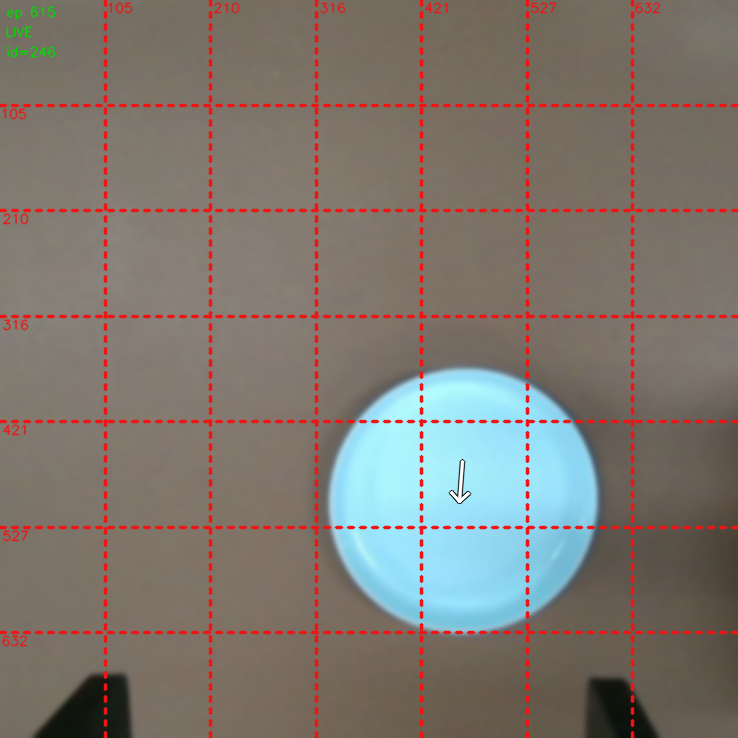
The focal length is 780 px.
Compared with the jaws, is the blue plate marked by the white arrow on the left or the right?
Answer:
right
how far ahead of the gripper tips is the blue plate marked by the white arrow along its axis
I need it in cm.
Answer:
38.6 centimetres
